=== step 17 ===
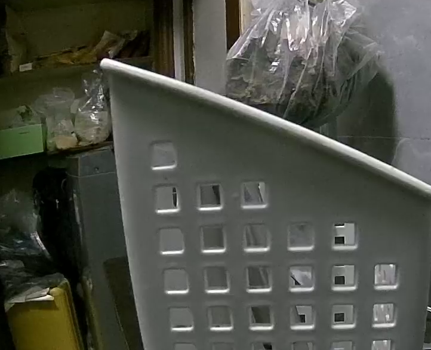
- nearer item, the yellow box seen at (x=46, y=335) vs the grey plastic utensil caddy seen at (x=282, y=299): the grey plastic utensil caddy
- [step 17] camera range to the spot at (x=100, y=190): 118 cm
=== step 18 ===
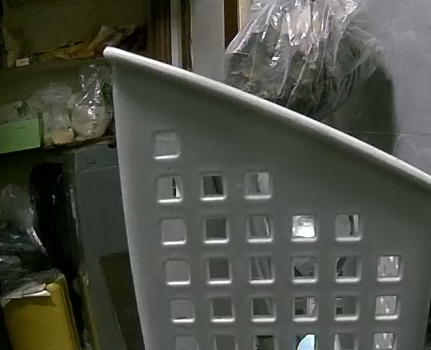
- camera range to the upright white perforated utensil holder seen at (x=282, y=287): 9 cm
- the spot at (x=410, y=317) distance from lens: 9 cm
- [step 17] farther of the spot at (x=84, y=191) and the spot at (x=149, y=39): the spot at (x=149, y=39)
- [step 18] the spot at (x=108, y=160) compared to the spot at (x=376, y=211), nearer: the spot at (x=376, y=211)
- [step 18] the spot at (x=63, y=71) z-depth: 196 cm
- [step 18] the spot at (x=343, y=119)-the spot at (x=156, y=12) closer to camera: the spot at (x=343, y=119)
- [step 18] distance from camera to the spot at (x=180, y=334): 10 cm
